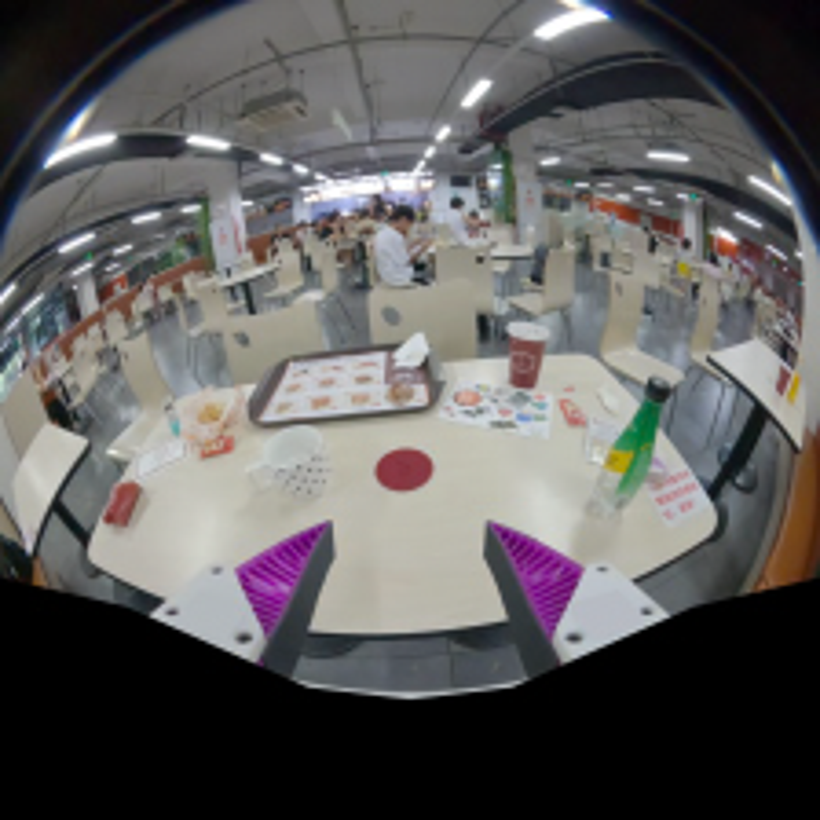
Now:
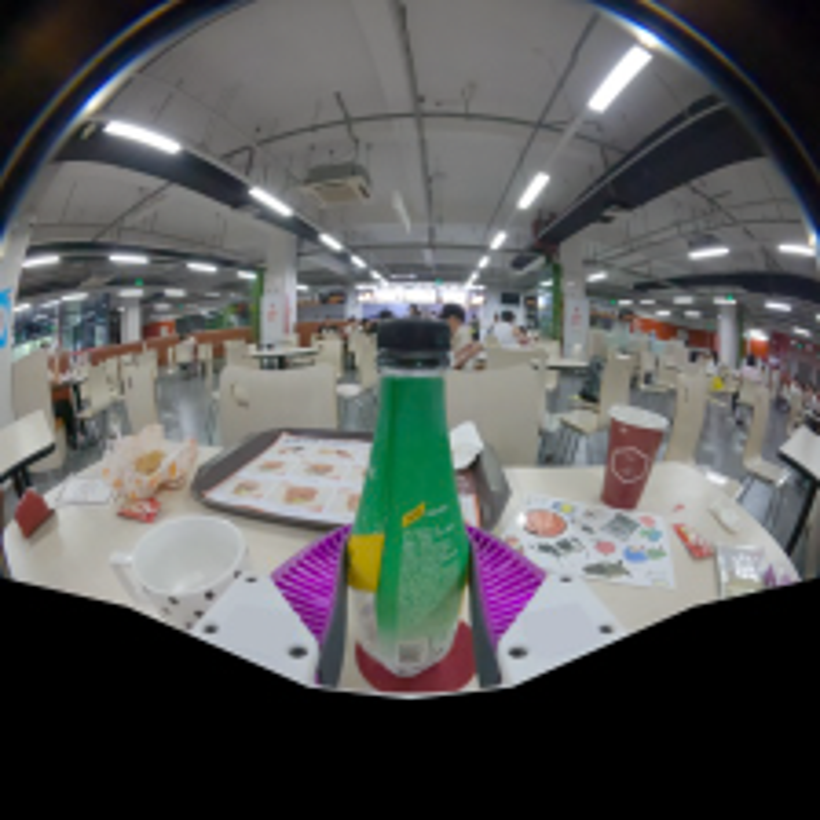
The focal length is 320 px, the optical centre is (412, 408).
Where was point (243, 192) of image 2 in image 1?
[179, 142]
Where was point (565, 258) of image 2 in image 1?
[514, 145]
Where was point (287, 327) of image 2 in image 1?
[239, 246]
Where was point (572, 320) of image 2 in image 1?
[525, 202]
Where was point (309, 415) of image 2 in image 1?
[301, 341]
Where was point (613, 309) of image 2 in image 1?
[569, 189]
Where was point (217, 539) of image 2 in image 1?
[301, 437]
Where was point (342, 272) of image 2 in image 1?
[285, 180]
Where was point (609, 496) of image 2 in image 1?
[513, 379]
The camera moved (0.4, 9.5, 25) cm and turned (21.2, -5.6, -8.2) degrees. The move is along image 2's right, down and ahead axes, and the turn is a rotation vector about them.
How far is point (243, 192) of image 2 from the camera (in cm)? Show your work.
Match in image 1: (179, 142)
Lens distortion: too large to triangulate
Depth by eye: about 296.5 cm
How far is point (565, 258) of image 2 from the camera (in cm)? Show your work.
Match in image 1: (514, 145)
Lens distortion: too large to triangulate
Depth by eye: about 531.1 cm
